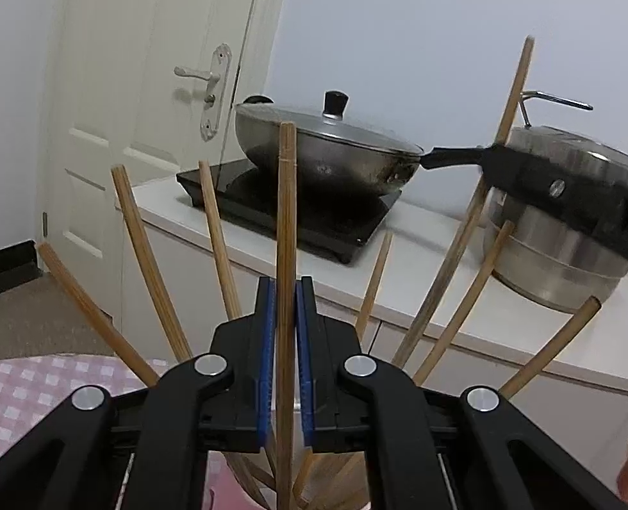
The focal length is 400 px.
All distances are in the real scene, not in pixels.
Measured point to point, the spot at pixel (443, 29) and the spot at pixel (109, 62) are 38.9 inches apart.
The distance separating the spot at pixel (181, 127) and the spot at pixel (109, 409) is roughly 41.6 inches.
Of the spot at pixel (109, 62) and the spot at pixel (477, 154), the one nearer the lens is the spot at pixel (477, 154).
Of the pair the spot at pixel (181, 127) and the spot at pixel (109, 409), the one farther out is the spot at pixel (181, 127).
The range from the camera to the spot at pixel (27, 393) is 10.0 inches.
The spot at pixel (528, 388) is at a depth of 15.5 inches.
